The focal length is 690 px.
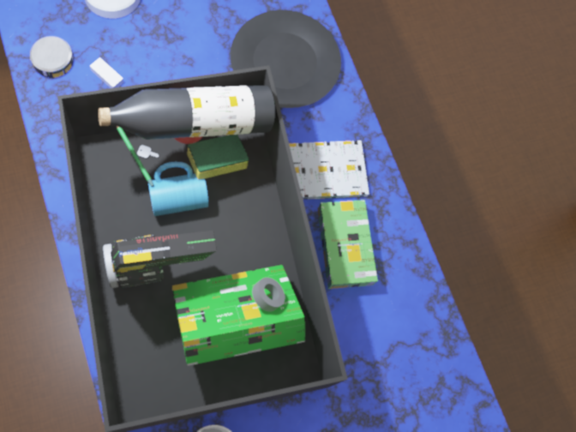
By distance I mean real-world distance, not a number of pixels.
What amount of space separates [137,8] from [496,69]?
1.337 metres

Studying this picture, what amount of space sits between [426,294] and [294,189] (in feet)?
1.184

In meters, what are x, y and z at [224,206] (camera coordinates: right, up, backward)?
(-0.130, 0.020, -1.394)

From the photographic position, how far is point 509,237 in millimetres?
2170

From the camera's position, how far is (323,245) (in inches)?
54.56

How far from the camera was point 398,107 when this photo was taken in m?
2.264

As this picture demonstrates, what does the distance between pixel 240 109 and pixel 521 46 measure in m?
1.514

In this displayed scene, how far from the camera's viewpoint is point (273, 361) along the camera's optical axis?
1309mm

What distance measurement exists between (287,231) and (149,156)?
12.69 inches

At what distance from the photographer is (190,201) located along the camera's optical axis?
132.7cm

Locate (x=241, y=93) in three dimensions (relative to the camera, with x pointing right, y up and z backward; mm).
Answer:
(-85, 222, -1248)

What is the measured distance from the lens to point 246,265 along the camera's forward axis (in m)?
1.361

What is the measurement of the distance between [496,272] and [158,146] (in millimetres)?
1191

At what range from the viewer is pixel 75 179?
4.073 feet

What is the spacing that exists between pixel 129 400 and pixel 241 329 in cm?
26.4

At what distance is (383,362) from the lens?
52.79 inches

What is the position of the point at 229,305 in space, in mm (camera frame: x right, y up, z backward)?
(-105, -160, -1231)

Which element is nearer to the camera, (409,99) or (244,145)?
(244,145)

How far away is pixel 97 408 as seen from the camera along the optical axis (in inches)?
72.46
